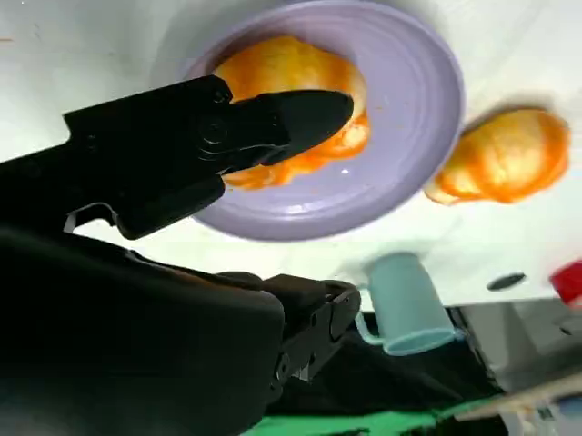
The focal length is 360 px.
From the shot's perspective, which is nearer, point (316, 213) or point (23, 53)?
point (23, 53)

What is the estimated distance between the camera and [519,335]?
192.7 cm

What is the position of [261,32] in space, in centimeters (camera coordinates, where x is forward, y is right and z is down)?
(16.5, -1.4, -8.9)

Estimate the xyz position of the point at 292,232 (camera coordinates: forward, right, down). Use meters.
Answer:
(0.306, 0.001, 0.009)

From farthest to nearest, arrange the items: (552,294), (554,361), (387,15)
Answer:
1. (554,361)
2. (552,294)
3. (387,15)

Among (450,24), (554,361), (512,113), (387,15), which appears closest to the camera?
(387,15)

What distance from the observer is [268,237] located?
0.985ft

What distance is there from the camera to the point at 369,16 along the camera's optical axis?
0.171 meters

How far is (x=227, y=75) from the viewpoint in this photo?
0.559ft

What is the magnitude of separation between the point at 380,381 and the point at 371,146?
0.759m

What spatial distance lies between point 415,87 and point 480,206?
7.67 inches

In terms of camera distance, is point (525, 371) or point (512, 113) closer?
point (512, 113)

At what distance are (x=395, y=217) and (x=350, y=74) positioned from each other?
0.639 feet

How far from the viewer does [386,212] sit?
0.291 m

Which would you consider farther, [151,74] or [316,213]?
[316,213]

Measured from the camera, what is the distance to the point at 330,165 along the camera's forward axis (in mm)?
271

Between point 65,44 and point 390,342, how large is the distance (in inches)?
14.16

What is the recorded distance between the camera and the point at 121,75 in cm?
19.1

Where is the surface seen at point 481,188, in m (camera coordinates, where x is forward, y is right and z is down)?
(0.264, 0.142, -0.025)

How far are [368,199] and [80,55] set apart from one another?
0.216m

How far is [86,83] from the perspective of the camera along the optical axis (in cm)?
19.1

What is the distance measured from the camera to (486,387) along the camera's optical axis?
2.978ft

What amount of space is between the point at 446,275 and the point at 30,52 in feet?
1.602
